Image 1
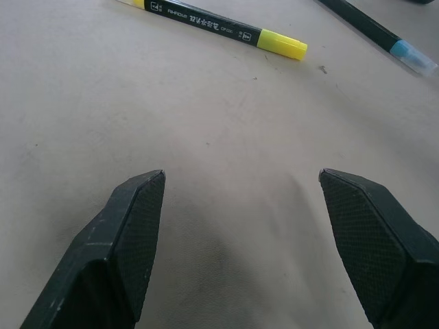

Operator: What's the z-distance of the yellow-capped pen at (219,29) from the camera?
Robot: The yellow-capped pen at (219,29) sits about 172 millimeters away.
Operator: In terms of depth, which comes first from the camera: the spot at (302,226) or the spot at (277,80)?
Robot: Closer: the spot at (302,226)
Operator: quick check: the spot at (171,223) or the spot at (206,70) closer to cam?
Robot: the spot at (171,223)
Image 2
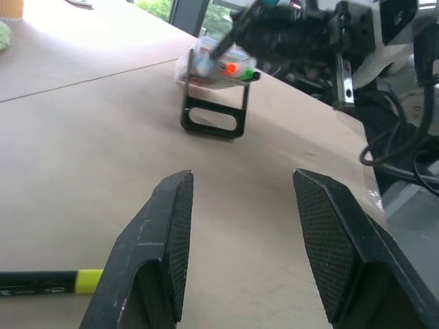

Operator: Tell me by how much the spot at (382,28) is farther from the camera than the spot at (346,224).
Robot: Something like 153 millimeters.
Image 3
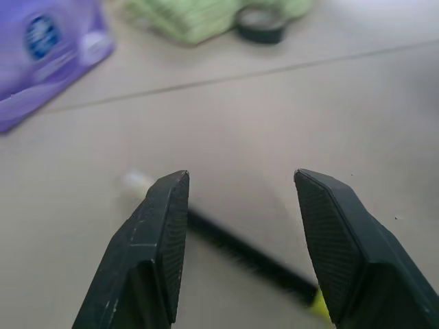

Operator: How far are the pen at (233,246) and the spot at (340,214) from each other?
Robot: 69 millimeters or so.
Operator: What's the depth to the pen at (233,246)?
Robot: 127 millimeters from the camera.
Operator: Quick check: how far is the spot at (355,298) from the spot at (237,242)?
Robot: It's about 70 millimeters.
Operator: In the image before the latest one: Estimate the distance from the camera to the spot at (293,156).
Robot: The camera is 348 millimeters from the spot at (293,156).
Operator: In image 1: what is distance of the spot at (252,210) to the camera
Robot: 112 millimeters or so.
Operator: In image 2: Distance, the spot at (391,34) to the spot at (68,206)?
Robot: Just about 270 millimeters.
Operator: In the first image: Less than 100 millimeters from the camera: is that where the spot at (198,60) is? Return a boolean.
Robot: false
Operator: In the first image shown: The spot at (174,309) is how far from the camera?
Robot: I'd estimate 87 millimeters.
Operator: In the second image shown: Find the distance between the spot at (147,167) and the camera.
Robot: 227 millimeters.
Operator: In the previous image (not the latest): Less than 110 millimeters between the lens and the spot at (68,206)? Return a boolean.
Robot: false
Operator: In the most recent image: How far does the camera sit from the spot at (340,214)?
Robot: Its depth is about 68 millimeters.
